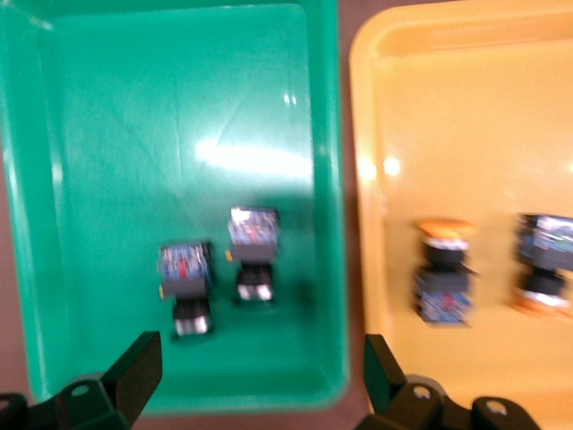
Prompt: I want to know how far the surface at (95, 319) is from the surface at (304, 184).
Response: 21 cm

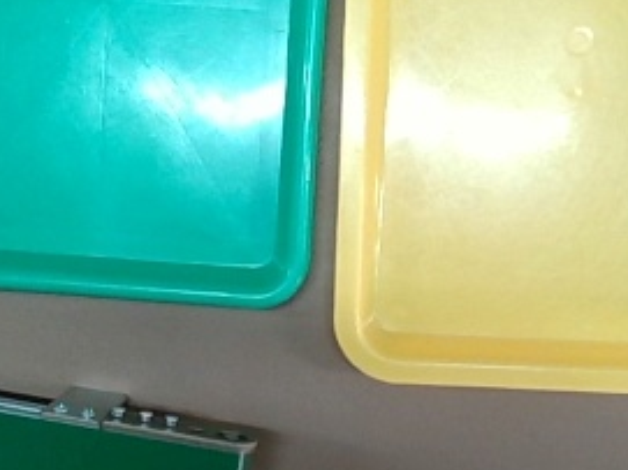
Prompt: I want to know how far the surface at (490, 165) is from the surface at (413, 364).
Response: 12 cm

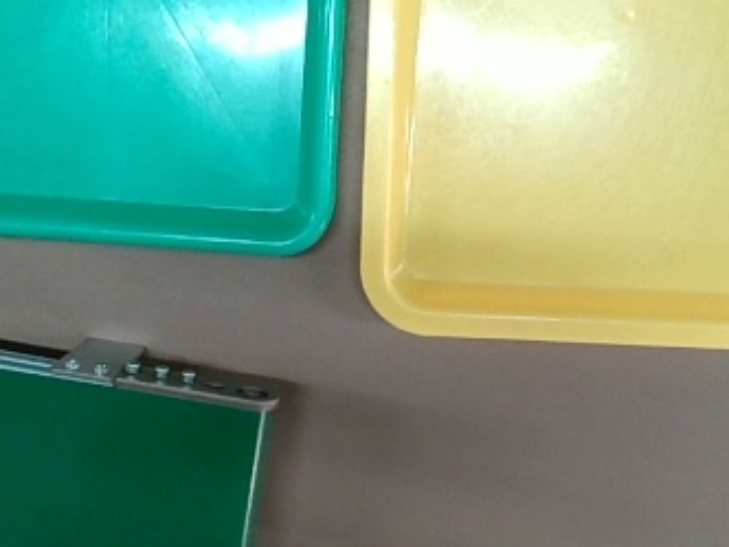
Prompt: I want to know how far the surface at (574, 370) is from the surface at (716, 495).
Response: 12 cm

